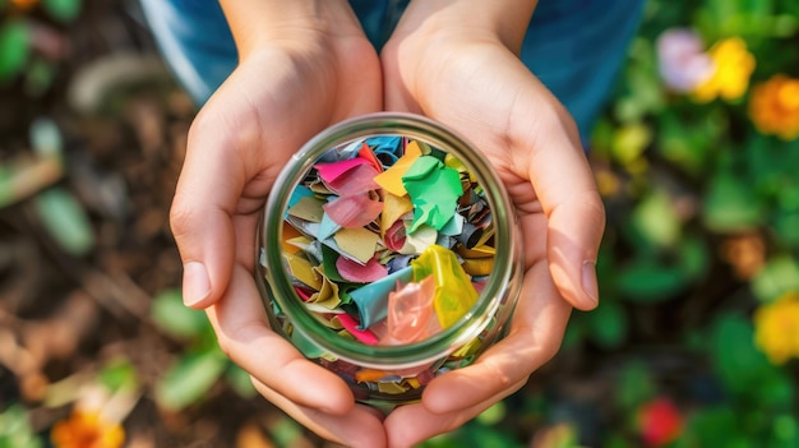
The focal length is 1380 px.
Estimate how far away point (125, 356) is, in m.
0.81
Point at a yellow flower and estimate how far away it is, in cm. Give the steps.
Location: (728, 72)
Opposite edges: (707, 101), (743, 41)
Apparent size = sqrt((743 - 707)^2 + (101 - 41)^2) = 70 px
Real size ≈ 4.0 cm
Depth = focal length * real size / apparent size = 1380 * 4.0 / 70 = 78.9 cm
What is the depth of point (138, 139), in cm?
87.2
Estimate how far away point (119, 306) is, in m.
0.83
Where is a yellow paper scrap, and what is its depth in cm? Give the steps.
Location: (398, 171)
Opposite edges: (386, 190), (418, 143)
Apparent size = sqrt((418 - 386)^2 + (190 - 143)^2) = 57 px
Real size ≈ 2.2 cm
Depth = focal length * real size / apparent size = 1380 * 2.2 / 57 = 53.3 cm
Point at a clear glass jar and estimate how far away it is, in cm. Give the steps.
Location: (391, 360)
Opposite edges: (388, 112), (393, 403)
Apparent size = sqrt((393 - 388)^2 + (403 - 112)^2) = 291 px
Real size ≈ 10.8 cm
Depth = focal length * real size / apparent size = 1380 * 10.8 / 291 = 51.2 cm
